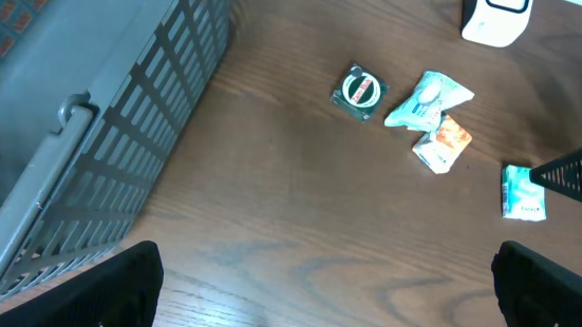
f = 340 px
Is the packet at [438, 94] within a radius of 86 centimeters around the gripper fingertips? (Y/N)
Y

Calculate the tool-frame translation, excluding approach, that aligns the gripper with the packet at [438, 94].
16.4 centimeters right, 8.5 centimeters down

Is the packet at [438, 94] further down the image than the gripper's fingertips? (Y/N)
N

